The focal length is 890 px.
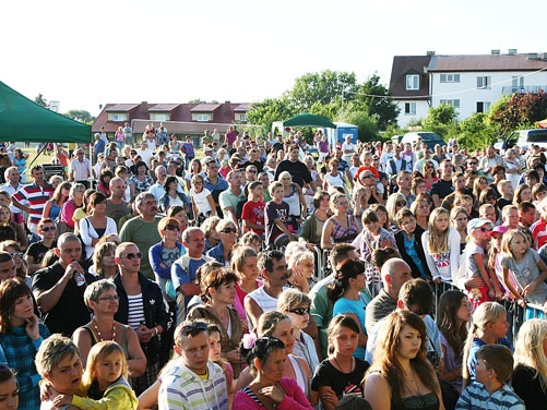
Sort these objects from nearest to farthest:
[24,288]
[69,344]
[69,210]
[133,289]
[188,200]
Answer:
1. [69,344]
2. [24,288]
3. [133,289]
4. [69,210]
5. [188,200]

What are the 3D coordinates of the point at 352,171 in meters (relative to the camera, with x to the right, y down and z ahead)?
(1.94, -0.82, 21.99)

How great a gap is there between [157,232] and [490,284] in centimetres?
358

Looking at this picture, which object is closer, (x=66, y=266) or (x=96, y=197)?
(x=66, y=266)

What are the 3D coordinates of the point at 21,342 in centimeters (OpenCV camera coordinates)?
(-166, 91, 595)

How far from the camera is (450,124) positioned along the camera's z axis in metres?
63.3

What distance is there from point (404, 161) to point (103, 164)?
7696mm

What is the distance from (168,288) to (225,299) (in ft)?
7.11

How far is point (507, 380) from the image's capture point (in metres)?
5.26

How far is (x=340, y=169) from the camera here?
19038 mm

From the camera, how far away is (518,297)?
829 cm

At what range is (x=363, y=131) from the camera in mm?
65854

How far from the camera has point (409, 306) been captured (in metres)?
6.09

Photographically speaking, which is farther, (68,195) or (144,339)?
(68,195)

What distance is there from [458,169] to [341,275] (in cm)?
1274

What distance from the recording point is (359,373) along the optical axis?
5.45m

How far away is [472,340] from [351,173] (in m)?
16.4

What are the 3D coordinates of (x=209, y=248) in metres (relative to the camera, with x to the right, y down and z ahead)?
(-0.71, 0.48, 9.94)

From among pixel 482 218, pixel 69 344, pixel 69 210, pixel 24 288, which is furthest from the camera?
pixel 69 210

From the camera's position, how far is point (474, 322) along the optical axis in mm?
5935

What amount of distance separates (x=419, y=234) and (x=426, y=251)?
0.40 meters

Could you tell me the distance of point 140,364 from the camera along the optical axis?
20.8ft

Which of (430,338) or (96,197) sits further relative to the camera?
(96,197)
